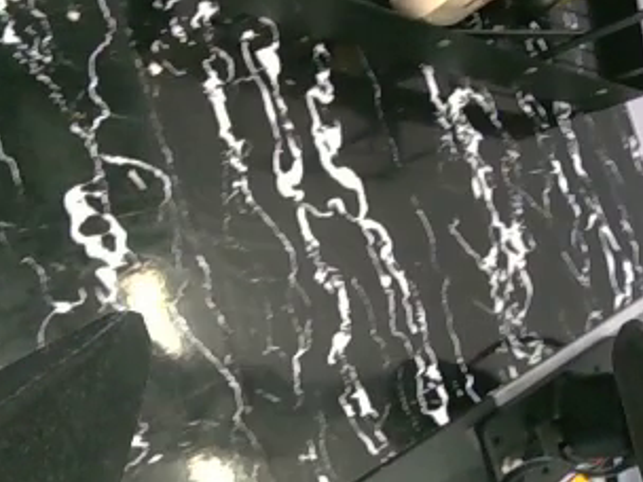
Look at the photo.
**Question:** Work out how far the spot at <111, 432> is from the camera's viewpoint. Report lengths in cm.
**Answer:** approx. 13.6 centimeters

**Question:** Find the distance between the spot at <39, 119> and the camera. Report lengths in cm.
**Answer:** approx. 41.0 centimeters

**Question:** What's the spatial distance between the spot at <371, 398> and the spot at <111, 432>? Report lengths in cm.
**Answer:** approx. 38.2 centimeters

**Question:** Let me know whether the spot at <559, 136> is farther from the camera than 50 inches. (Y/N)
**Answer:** N

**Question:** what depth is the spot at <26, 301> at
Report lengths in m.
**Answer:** approx. 0.389 meters

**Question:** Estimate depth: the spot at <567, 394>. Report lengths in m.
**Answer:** approx. 0.593 meters

